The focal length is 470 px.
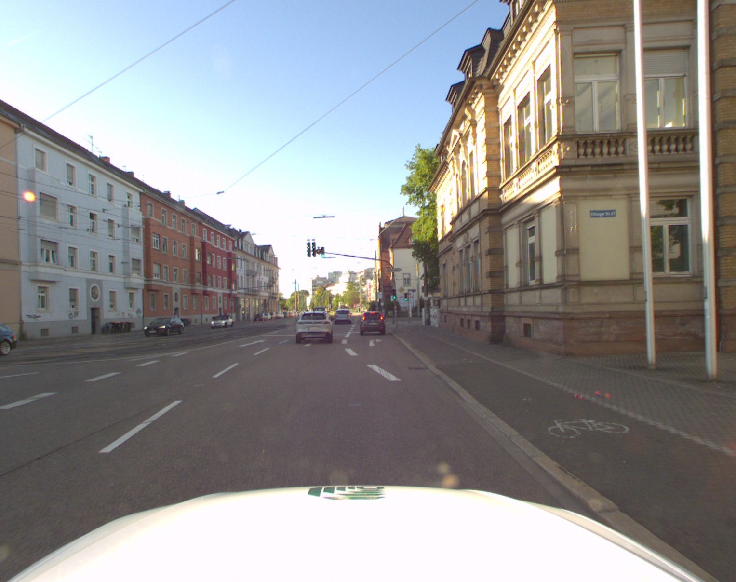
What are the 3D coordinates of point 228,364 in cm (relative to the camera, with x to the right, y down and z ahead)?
(-395, 206, 1285)

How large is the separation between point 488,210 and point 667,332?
24.8 ft

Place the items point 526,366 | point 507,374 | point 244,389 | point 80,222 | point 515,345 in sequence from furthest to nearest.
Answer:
point 80,222
point 515,345
point 526,366
point 507,374
point 244,389

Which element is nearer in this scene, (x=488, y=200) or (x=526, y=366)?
(x=526, y=366)

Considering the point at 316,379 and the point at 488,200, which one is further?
the point at 488,200

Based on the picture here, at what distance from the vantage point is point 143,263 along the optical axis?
49.5 meters

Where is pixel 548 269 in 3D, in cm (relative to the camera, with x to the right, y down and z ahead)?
(531, -62, 1431)

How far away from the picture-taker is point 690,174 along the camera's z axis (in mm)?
13094

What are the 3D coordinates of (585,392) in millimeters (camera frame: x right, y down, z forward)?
(3440, 1607, 7640)

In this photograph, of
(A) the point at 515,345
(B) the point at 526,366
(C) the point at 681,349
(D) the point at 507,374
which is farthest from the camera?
(A) the point at 515,345

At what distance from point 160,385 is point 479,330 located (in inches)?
551

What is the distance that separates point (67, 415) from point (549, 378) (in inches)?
322

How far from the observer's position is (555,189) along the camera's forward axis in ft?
44.0

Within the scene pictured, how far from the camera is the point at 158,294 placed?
174 feet

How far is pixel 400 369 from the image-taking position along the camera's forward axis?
38.8 ft

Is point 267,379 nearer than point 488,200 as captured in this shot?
Yes

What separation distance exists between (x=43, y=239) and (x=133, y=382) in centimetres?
3032

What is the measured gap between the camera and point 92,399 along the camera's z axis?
780 centimetres

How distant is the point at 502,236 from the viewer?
727 inches

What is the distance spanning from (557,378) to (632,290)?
5.62 metres

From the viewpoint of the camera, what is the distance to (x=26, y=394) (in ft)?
26.8

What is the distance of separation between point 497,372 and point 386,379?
2.41m

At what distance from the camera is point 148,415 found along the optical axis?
6448 mm
